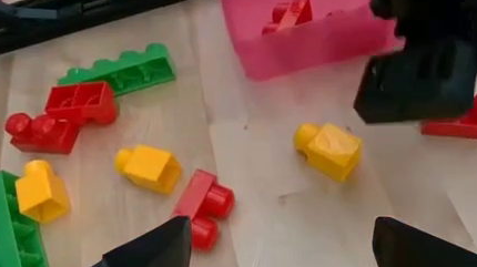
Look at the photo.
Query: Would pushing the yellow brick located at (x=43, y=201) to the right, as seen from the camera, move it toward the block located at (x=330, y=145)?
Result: Yes.
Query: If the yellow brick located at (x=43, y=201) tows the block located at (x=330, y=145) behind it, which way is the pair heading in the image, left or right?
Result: Left.
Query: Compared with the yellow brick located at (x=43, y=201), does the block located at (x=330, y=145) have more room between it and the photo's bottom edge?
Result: Yes.
